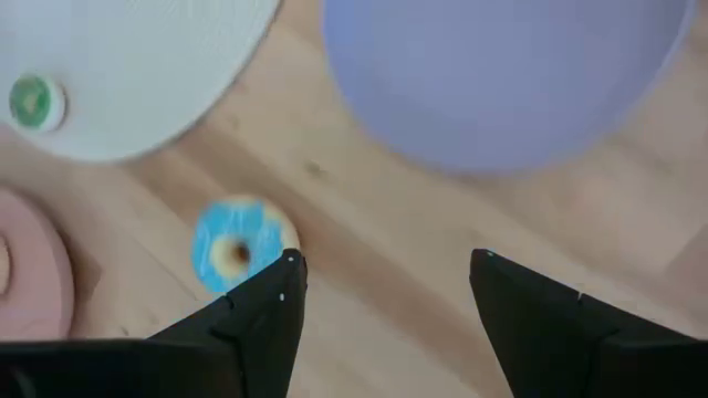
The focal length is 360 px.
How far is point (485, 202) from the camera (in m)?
0.232
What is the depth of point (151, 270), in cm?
30.9
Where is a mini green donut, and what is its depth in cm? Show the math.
Pixel: (38, 100)
Endpoints: (37, 75), (37, 132)
Size in the image = 132 − 75 = 57 px
True size ≈ 4.9 cm
Distance from the camera = focal length × true size ÷ size in the image = 360 × 4.9 ÷ 57 = 30.9 cm
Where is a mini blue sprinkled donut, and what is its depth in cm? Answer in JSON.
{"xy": [245, 236], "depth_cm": 25.0}
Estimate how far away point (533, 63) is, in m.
0.213
